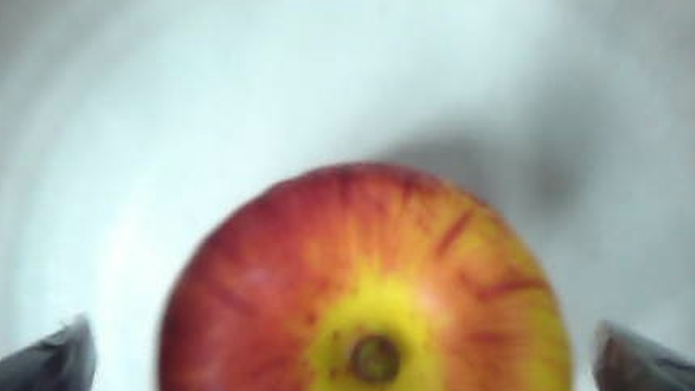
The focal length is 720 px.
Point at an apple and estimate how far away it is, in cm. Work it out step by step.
Position in the image: (367, 364)
Edges: (160, 366), (568, 356)
Size in pixels = √((568 − 160)² + (366 − 356)²) = 408 px
Real size ≈ 6.0 cm
Distance = focal length × real size / size in pixels = 720 × 6.0 / 408 = 10.6 cm
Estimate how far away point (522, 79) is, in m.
0.157
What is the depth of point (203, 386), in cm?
10.5
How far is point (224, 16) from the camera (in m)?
0.160
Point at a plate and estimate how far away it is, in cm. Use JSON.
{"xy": [16, 108], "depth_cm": 15.8}
